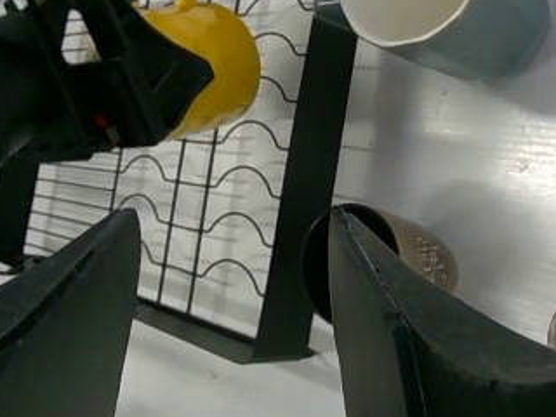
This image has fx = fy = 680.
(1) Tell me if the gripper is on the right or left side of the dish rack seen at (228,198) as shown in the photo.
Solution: Right.
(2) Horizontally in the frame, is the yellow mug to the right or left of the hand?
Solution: Left.
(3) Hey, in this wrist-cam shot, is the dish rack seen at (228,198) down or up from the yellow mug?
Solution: Down.
